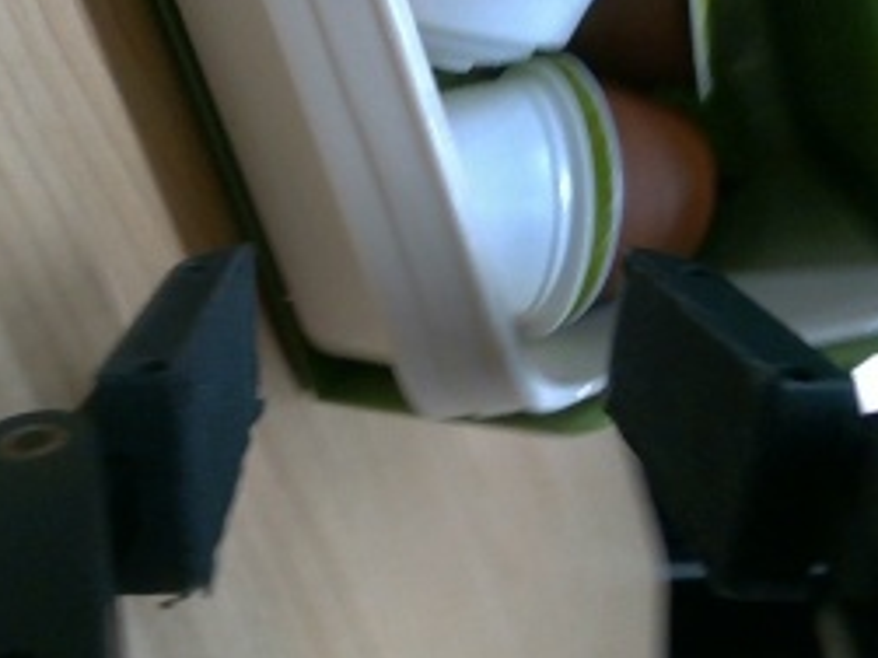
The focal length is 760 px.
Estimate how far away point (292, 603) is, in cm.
15.8
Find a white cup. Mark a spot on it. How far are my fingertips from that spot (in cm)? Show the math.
Where the fingertips would meet: at (419, 316), depth: about 11.2 cm
White cup: at (526, 120), depth: about 12.8 cm
Ahead = object depth - fingertip depth = 12.8 - 11.2 = 1.6 cm
Right of the fingertips: about 1.9 cm
Down from the fingertips: about -3.2 cm
Straight-line distance = sqrt(ahead^2 + right^2 + down^2) = sqrt(1.6^2 + 1.9^2 + (-3.2)^2) = 4.1 cm
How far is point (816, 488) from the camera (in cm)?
7.1
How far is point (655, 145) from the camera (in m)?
0.140
